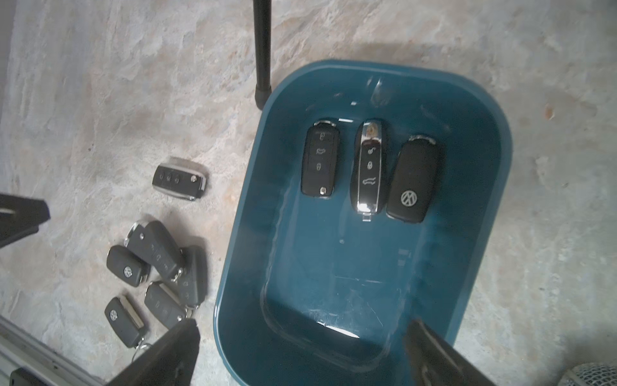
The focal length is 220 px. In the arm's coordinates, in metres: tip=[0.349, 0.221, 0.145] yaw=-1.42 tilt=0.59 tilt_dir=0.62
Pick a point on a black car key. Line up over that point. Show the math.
Black car key: at (320, 156)
Spot straight below the gripper: (338, 264)
Gap right in the image ≈ -0.016 m
Gap up in the image ≈ 0.097 m
Image right, in the arm's axes = (cos(yaw), sin(yaw)) = (cos(-1.42), sin(-1.42)) = (0.150, -0.989)
Image up, in the arm's axes = (-sin(yaw), cos(yaw)) = (0.989, 0.150)
Move = gap right * image right + gap up * image up = -0.016 * (0.150, -0.989) + 0.097 * (0.989, 0.150) = (0.094, 0.030) m
Goal = tip + move = (0.349, 0.221) + (0.094, 0.030) = (0.443, 0.251) m
Length of the move = sqrt(0.094^2 + 0.030^2) = 0.099 m
Lined up before the move (within 0.02 m)? 0.099 >= 0.02, so no
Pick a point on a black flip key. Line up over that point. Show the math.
Black flip key: at (125, 264)
Spot straight below the gripper: (338, 264)
Gap right in the image ≈ -0.283 m
Gap up in the image ≈ -0.018 m
Image right, in the arm's axes = (cos(yaw), sin(yaw)) = (cos(-1.42), sin(-1.42)) = (0.150, -0.989)
Image up, in the arm's axes = (-sin(yaw), cos(yaw)) = (0.989, 0.150)
Move = gap right * image right + gap up * image up = -0.283 * (0.150, -0.989) + (-0.018) * (0.989, 0.150) = (-0.060, 0.277) m
Goal = tip + move = (0.349, 0.221) + (-0.060, 0.277) = (0.289, 0.498) m
Length of the move = sqrt((-0.060)^2 + 0.277^2) = 0.283 m
Lined up before the move (within 0.02 m)? 0.283 >= 0.02, so no
